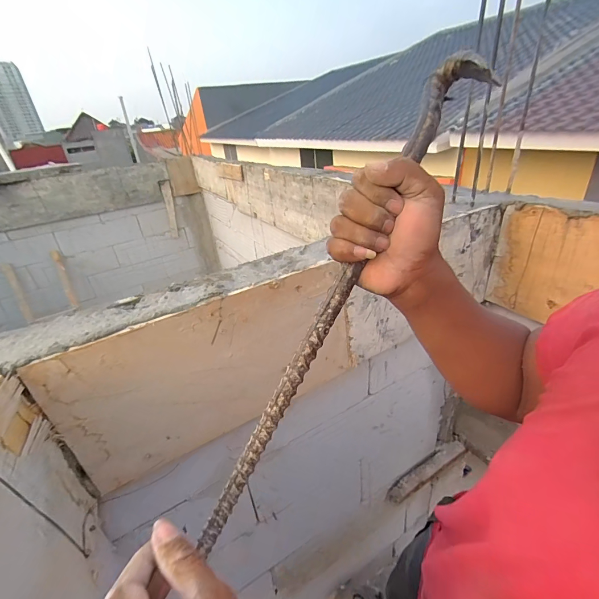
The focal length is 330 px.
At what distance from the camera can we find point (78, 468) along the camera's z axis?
1.504 feet

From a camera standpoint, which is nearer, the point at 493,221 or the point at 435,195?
the point at 435,195

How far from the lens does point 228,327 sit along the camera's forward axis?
49.9 centimetres

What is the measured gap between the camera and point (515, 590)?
0.208 m

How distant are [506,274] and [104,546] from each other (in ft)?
3.110

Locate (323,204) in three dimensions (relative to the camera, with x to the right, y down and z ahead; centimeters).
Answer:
(9.8, -38.4, 133.3)

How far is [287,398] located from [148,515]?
0.475 meters

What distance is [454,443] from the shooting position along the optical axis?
112.7 centimetres

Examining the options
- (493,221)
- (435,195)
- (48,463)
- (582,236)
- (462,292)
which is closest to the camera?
(435,195)

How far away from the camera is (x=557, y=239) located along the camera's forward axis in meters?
0.666

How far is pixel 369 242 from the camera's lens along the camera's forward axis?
257mm

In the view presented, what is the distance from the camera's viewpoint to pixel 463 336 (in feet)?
1.005

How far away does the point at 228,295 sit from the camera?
483mm

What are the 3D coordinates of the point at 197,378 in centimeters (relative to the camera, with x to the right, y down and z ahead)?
(-15.5, 12.1, 50.3)

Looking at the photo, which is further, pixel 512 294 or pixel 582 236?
pixel 512 294

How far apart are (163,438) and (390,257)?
447 mm

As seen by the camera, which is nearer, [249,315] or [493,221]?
[249,315]

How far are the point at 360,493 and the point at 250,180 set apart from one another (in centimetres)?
178.4

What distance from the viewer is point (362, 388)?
759mm

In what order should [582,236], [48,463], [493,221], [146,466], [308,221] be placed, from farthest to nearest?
[308,221] > [493,221] > [582,236] > [146,466] > [48,463]

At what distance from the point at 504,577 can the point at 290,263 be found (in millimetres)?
460

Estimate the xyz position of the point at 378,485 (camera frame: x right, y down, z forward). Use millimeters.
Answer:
(244, 575, 1022)

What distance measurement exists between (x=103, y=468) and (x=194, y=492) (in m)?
0.201
